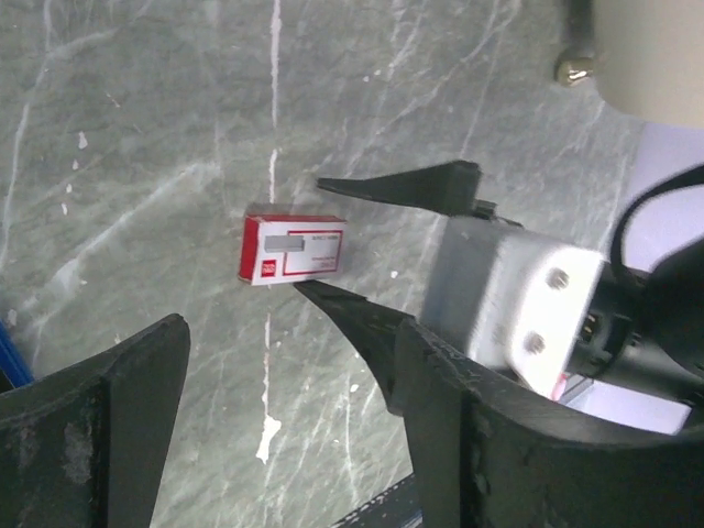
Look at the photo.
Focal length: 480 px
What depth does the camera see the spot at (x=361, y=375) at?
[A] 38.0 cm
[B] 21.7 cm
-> [A] 38.0 cm
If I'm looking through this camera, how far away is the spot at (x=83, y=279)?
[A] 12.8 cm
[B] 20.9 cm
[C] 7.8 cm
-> [B] 20.9 cm
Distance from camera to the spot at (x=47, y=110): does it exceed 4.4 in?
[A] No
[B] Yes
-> [B] Yes
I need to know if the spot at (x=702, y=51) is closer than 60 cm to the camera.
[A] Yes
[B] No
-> [A] Yes
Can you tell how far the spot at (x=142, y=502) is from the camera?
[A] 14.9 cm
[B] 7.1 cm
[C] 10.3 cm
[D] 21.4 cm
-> [C] 10.3 cm
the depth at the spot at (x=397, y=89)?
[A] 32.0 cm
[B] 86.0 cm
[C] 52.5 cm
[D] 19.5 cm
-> [A] 32.0 cm
